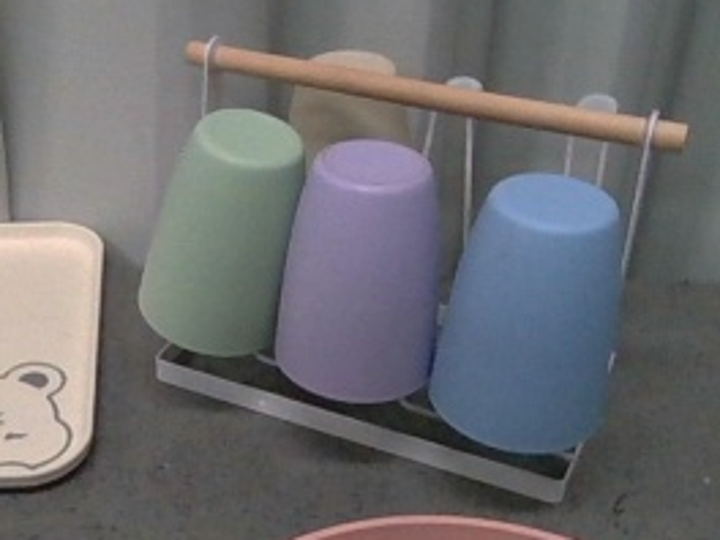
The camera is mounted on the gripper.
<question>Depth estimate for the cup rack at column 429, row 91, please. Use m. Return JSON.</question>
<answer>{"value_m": 0.558}</answer>
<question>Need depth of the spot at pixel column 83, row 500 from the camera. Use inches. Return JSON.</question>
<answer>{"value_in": 20.4}</answer>
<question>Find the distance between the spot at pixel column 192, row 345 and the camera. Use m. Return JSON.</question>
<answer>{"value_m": 0.544}</answer>
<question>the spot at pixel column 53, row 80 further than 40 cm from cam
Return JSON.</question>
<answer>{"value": true}</answer>
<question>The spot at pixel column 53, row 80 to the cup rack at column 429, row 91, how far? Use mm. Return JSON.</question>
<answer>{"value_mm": 257}</answer>
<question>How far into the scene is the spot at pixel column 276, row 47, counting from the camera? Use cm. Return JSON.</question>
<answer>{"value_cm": 69.4}</answer>
